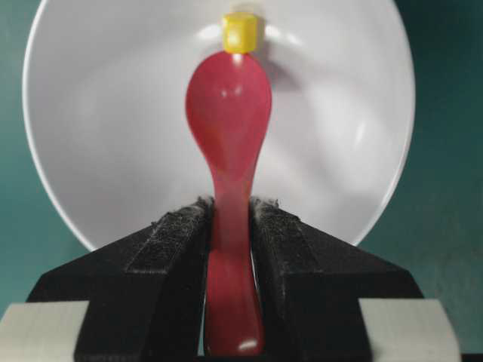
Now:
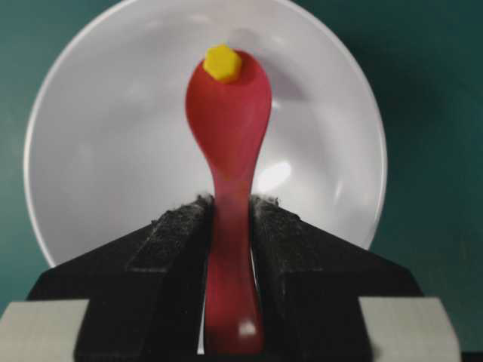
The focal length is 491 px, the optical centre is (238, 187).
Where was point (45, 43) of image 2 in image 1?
out of view
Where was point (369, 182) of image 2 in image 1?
[393, 137]
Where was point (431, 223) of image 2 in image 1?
[454, 170]
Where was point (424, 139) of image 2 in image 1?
[458, 79]
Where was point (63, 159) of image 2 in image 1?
[65, 93]
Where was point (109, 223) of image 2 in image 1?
[116, 159]
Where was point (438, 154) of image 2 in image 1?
[472, 96]
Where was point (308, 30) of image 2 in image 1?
out of view
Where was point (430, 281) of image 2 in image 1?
[445, 228]
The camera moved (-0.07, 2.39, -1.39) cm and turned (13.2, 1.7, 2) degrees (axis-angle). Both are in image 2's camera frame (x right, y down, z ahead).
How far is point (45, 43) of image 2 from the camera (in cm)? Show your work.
In image 1: out of view, so can't triangulate
Depth by eye: about 28.0 cm
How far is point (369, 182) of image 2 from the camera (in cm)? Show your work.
In image 1: (393, 137)
Lens distortion: small
Without the rotation = (393, 137) rotated by (-13.2, -1.7, -2) degrees = (378, 245)
Disparity in y = 245 - 182 = 63 px
Pixels from centre = 245 - 187 = 58 px
Depth = (focal length * move down - pixels from centre * move ahead) / disparity = (491 * 2.39 - 58 * (-1.39)) / 63 = (1173.49 - (-80.62)) / 63 = 1254.11 / 63 = 19.9 cm
